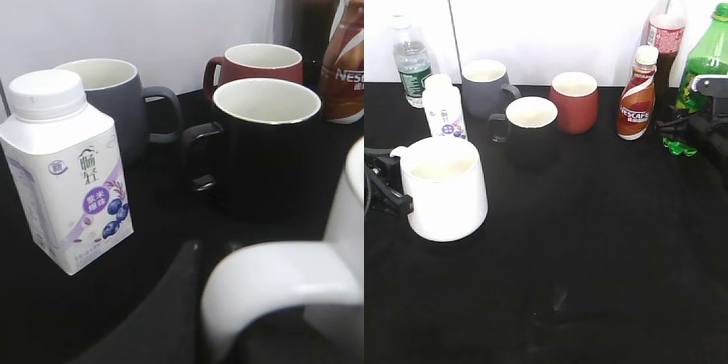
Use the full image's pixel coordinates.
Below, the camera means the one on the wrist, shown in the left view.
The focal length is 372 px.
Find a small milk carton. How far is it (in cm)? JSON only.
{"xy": [67, 171], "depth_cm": 20.7}
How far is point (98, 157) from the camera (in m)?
0.22
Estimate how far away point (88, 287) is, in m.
0.23
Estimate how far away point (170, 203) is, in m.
0.30
